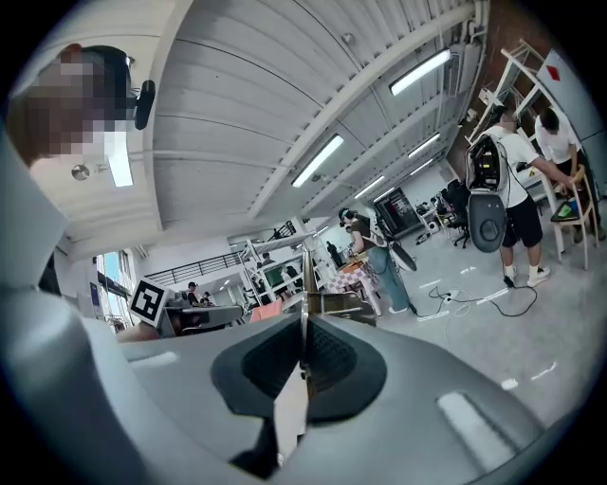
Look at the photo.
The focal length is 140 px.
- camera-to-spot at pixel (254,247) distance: 248 cm
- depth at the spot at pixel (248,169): 205 cm
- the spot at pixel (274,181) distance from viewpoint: 241 cm
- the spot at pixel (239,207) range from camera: 289 cm
